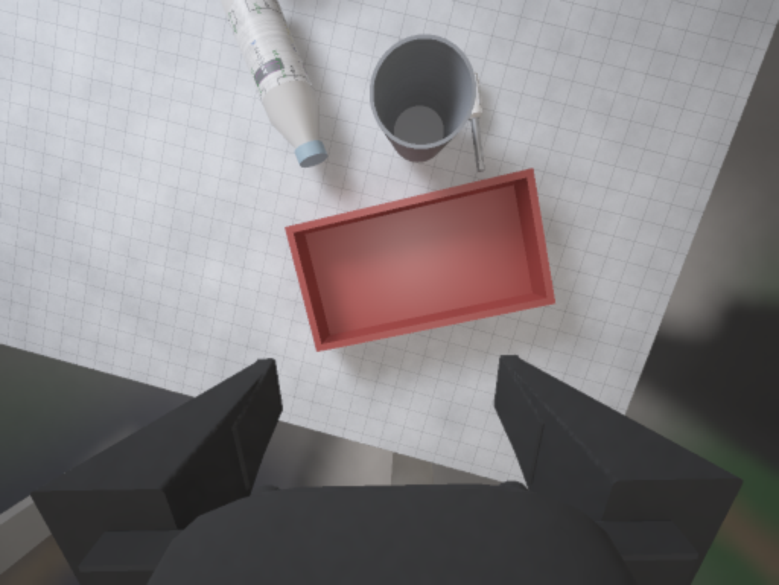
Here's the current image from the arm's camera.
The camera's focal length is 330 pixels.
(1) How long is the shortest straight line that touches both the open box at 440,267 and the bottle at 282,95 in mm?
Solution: 57 millimeters
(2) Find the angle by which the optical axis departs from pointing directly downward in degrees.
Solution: 8 deg
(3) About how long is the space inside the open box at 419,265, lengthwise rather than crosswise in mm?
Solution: 227 millimeters
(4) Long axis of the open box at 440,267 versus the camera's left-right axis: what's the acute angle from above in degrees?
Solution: 13 deg
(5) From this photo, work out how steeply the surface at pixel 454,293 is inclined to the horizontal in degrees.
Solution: 0 deg
